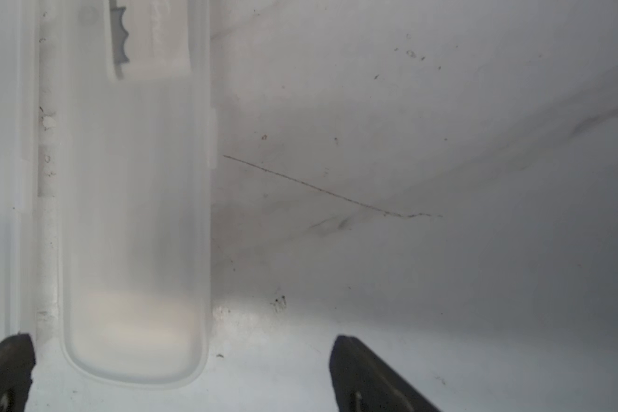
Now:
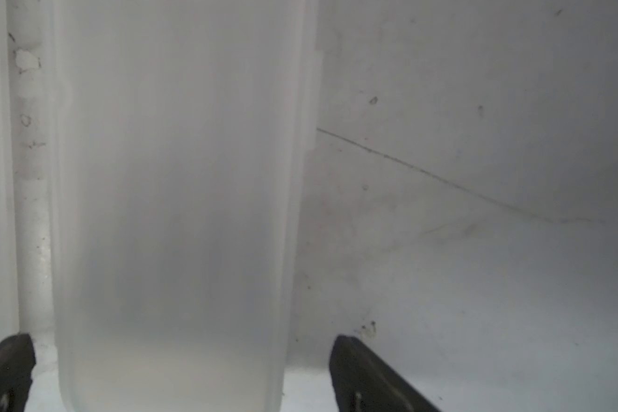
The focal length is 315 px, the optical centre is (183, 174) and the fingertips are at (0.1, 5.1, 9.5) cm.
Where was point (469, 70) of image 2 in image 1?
[325, 115]
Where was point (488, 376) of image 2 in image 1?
[376, 340]
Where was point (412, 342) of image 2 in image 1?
[313, 312]
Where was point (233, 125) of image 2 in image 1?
[169, 157]
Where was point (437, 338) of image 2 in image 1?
[332, 309]
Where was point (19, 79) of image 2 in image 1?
[44, 133]
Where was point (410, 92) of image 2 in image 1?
[288, 131]
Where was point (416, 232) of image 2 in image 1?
[304, 226]
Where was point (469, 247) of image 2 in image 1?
[344, 236]
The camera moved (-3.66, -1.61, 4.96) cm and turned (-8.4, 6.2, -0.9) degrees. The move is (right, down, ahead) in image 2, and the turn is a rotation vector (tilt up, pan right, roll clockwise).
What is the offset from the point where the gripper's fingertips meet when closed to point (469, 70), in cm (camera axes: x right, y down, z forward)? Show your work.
Match in image 1: (325, 115)
Lens distortion: small
Corrected for the turn = (325, 115) rotated by (8.4, -6.2, 0.9) degrees = (291, 71)
Disparity in x = 291 - 469 = -178 px
Pixels from centre = 291 - 183 = 108 px
Depth = (focal length * move right - pixels from centre * move ahead) / disparity = (315 * (-3.66) - 108 * 4.96) / (-178) = (-1152.9 - 535.68) / (-178) = -1688.58 / (-178) = 9.5 cm
Right of the camera ~ 8.7 cm
Down from the camera ~ -2.9 cm
From the fingertips = (right, down, depth) - fingertips = (8.7, -2.9, 9.5) - (0.1, 5.1, 9.5) = (8.6, -8.0, 0.0) cm
Is that point where the fingertips would close? no
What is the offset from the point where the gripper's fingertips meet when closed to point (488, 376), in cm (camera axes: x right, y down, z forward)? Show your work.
Match in image 1: (376, 340)
Lens distortion: small
Corrected for the turn = (376, 340) rotated by (8.4, -6.2, 0.9) degrees = (320, 280)
Disparity in x = 320 - 488 = -168 px
Pixels from centre = 320 - 183 = 137 px
Depth = (focal length * move right - pixels from centre * move ahead) / disparity = (315 * (-3.66) - 137 * 4.96) / (-168) = (-1152.9 - 679.52) / (-168) = -1832.42 / (-168) = 10.9 cm
Right of the camera ~ 10.6 cm
Down from the camera ~ 6.5 cm
From the fingertips = (right, down, depth) - fingertips = (10.6, 6.5, 10.9) - (0.1, 5.1, 9.5) = (10.5, 1.4, 1.4) cm
Is that point where the fingertips would close? no
